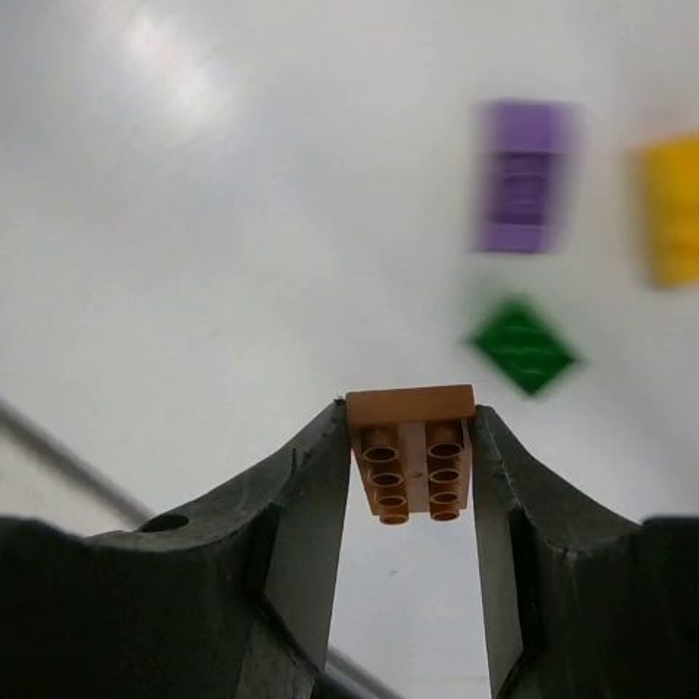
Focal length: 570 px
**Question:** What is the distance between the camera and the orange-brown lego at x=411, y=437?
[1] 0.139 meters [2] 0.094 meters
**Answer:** [1] 0.139 meters

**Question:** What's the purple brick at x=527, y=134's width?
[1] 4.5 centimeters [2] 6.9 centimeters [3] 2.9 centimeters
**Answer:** [3] 2.9 centimeters

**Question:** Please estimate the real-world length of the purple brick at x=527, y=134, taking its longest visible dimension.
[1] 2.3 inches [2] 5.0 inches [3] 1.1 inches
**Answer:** [1] 2.3 inches

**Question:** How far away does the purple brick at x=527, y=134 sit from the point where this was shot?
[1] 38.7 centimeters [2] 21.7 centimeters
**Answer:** [2] 21.7 centimeters

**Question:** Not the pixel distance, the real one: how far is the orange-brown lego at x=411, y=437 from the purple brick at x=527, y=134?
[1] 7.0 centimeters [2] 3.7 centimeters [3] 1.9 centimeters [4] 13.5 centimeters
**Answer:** [4] 13.5 centimeters

